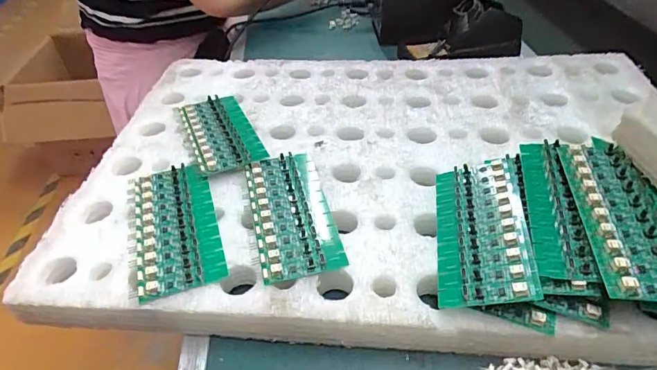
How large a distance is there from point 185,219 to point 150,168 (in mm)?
94

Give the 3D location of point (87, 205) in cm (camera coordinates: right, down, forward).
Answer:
(-21.1, 1.8, 38.8)

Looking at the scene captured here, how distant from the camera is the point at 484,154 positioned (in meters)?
0.42

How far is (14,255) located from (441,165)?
1515mm

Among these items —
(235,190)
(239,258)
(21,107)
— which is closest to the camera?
(239,258)

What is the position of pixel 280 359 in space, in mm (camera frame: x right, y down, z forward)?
(-34, 122, 309)

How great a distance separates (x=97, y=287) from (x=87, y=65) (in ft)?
5.60

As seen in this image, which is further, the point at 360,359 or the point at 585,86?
the point at 585,86

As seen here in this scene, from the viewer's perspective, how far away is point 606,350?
0.922ft

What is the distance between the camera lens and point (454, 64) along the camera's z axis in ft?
1.77

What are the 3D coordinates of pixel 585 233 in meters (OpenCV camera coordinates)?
(0.169, 0.032, 0.291)

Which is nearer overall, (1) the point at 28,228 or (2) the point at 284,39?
(2) the point at 284,39

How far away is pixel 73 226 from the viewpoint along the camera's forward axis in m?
0.37

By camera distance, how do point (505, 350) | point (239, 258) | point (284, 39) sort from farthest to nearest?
1. point (284, 39)
2. point (239, 258)
3. point (505, 350)

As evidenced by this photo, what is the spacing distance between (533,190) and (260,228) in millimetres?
212

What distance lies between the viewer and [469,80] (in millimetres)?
512

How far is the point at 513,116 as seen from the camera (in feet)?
1.48

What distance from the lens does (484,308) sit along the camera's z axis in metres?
0.29

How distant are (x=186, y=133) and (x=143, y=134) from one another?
5.3cm

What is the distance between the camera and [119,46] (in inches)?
32.98

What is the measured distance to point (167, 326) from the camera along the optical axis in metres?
0.32

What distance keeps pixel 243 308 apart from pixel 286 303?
2.9 centimetres
